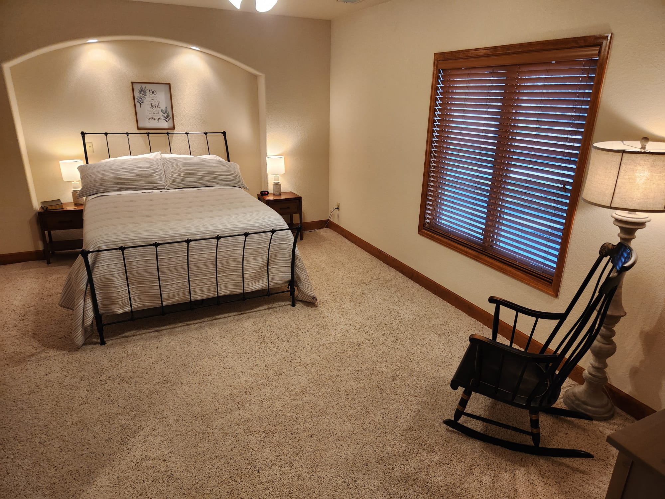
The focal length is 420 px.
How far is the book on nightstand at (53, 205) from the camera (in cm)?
422.3
